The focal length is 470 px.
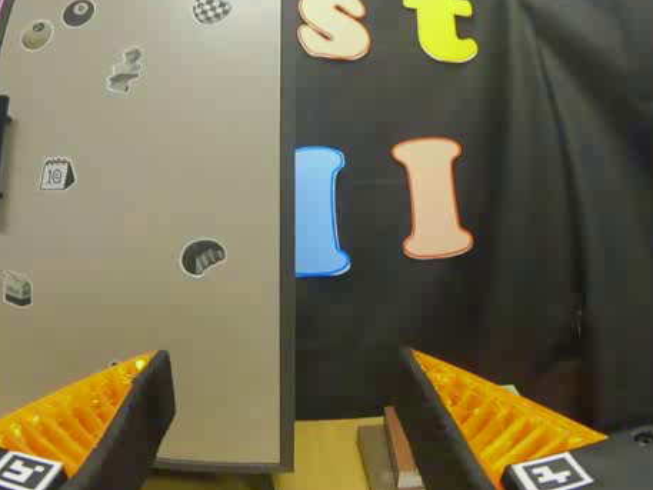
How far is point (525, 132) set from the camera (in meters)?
0.94

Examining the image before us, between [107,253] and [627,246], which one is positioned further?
[627,246]

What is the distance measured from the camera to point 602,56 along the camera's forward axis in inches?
29.40

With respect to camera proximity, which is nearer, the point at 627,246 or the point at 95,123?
the point at 95,123

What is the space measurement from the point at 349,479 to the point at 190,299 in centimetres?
40.5

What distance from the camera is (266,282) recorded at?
451 millimetres

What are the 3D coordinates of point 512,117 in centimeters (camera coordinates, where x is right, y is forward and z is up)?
(43.8, 94.7, 31.5)

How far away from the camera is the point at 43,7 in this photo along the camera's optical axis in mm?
408

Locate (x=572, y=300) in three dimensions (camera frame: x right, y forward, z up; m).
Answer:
(0.524, 0.867, -0.156)

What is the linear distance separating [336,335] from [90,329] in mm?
711

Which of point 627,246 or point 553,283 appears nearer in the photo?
point 627,246

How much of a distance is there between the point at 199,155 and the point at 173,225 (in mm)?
87

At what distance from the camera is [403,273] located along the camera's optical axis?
108.4 cm

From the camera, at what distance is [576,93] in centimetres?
82.5

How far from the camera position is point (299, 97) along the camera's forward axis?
1056mm

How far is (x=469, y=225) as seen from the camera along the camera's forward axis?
1071mm

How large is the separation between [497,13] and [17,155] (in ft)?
3.77

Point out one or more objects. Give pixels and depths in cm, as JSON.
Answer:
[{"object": "cabinet door", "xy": [140, 185], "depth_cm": 43.5}]
